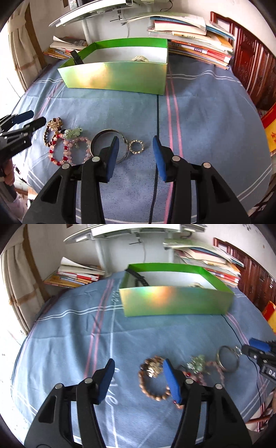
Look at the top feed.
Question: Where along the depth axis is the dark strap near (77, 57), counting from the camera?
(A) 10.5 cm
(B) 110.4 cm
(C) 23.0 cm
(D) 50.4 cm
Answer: (C)

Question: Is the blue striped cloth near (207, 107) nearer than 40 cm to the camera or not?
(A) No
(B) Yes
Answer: (B)

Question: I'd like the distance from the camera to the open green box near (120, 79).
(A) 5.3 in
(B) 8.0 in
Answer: (B)

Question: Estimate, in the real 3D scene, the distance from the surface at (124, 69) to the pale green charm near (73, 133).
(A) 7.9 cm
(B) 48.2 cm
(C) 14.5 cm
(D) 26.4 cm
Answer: (C)

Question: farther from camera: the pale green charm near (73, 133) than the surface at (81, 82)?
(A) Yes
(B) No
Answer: (B)

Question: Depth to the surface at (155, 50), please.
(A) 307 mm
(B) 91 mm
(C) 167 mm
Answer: (A)

